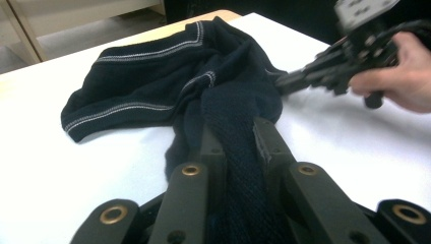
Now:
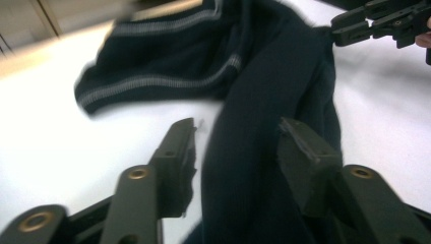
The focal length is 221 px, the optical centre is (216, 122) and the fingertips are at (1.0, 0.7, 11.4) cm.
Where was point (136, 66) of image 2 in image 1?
[122, 93]
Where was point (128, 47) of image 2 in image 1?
[114, 72]
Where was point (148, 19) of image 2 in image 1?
[134, 45]
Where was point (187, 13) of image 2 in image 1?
[171, 39]
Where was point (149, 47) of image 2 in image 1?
[134, 71]
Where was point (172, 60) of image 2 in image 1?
[156, 84]
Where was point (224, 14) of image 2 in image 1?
[205, 41]
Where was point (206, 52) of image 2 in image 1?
[186, 77]
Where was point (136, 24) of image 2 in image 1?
[122, 49]
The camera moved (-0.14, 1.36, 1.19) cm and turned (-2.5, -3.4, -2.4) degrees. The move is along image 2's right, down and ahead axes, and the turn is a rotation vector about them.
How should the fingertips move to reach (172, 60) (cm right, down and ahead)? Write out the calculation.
Match in image 1: (156, 84)
Lens distortion: small, but the shift is too small to rely on once the turn is undone
Depth: about 27.6 cm
Right of the camera = (x - centre x) * depth / focal length = (172 - 216) * 27.6 / 221 = -5.5 cm
Down from the camera = (y - centre y) * depth / focal length = (60 - 122) * 27.6 / 221 = -7.7 cm
From the fingertips = (right, down, depth) - fingertips = (-5.5, -7.7, 27.6) - (1.0, 0.7, 11.4) = (-6.5, -8.4, 16.2) cm
Between the fingers? no
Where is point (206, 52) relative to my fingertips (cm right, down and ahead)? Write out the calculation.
Match in image 1: (186, 77)
Lens distortion: small, but the shift is too small to rely on once the turn is undone
Depth: about 28.2 cm
Right of the camera = (x - centre x) * depth / focal length = (206 - 216) * 28.2 / 221 = -1.3 cm
Down from the camera = (y - centre y) * depth / focal length = (52 - 122) * 28.2 / 221 = -8.9 cm
From the fingertips = (right, down, depth) - fingertips = (-1.3, -8.9, 28.2) - (1.0, 0.7, 11.4) = (-2.3, -9.6, 16.8) cm
Between the fingers? no
